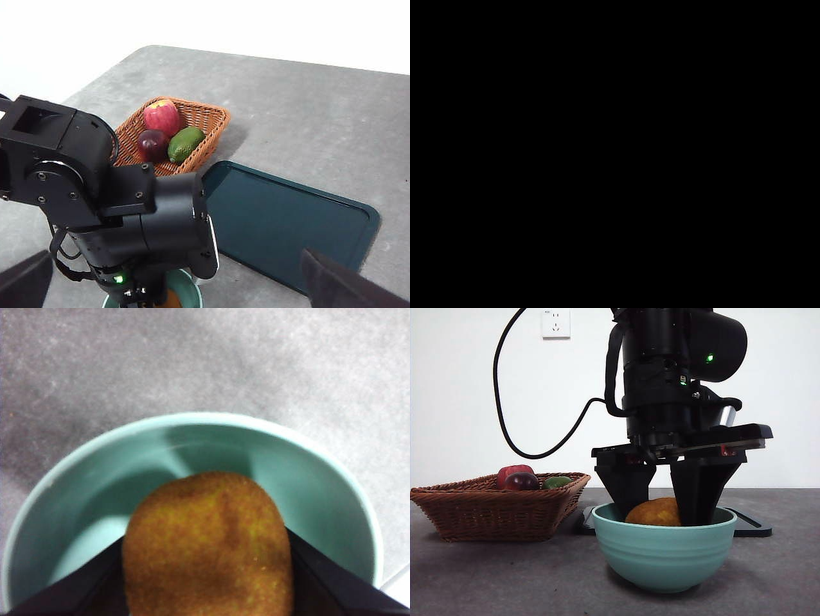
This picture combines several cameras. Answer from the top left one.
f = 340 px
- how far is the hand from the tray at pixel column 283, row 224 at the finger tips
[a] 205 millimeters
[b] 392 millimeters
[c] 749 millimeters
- b
